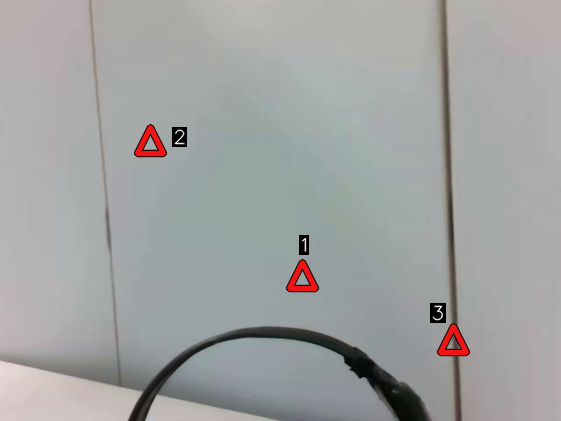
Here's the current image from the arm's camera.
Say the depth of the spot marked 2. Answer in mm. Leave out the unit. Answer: 559
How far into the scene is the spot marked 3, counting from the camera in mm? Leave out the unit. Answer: 418
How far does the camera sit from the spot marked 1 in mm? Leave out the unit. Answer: 483
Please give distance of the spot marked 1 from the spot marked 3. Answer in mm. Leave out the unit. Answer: 139
